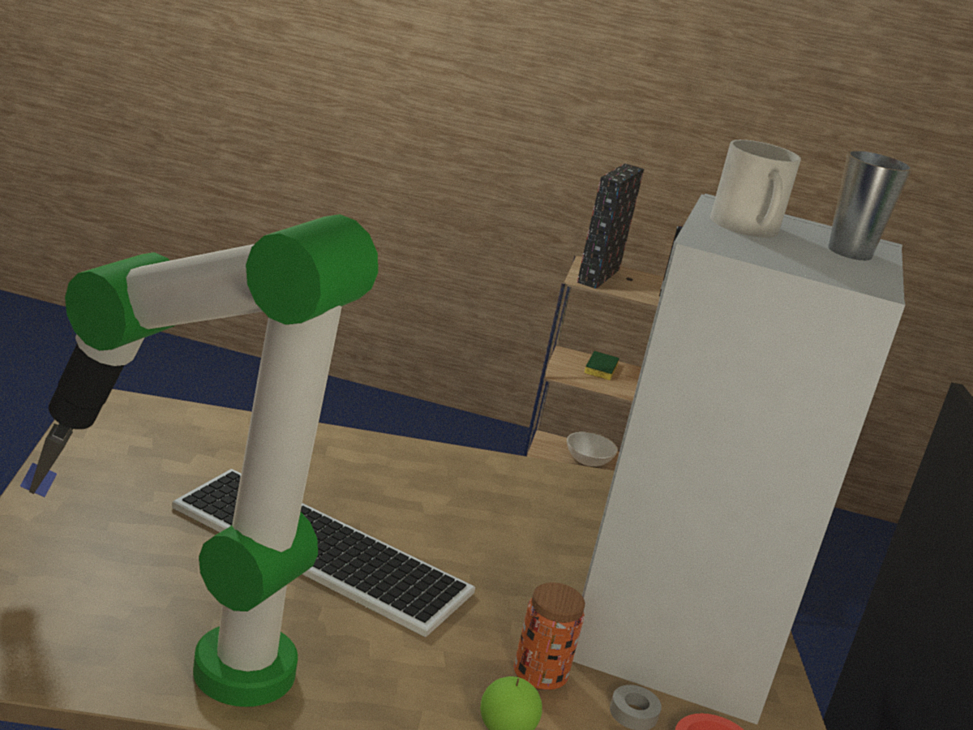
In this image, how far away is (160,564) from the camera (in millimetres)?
1638

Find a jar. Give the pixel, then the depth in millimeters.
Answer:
(550, 636), 1506 millimeters

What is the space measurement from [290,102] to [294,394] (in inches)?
111.69

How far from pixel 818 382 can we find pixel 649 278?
6.326ft

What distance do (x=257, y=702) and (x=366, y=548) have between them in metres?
0.351

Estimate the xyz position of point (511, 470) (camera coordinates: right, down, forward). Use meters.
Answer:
(0.041, 0.177, 2.041)

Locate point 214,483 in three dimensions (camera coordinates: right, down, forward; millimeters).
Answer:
(-403, 175, 1810)

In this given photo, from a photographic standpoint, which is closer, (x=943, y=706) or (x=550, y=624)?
(x=550, y=624)

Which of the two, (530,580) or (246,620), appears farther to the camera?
(530,580)

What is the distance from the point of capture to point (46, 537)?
1.645 meters

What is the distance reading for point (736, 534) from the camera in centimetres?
147.6

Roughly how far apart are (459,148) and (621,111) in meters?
0.527

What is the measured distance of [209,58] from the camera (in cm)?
393.2

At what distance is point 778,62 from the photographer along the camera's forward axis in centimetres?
358.4

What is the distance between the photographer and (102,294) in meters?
1.357

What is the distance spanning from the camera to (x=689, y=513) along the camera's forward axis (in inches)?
58.43

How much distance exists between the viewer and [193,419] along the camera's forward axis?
200.1 centimetres

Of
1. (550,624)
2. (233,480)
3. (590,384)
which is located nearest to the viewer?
(550,624)
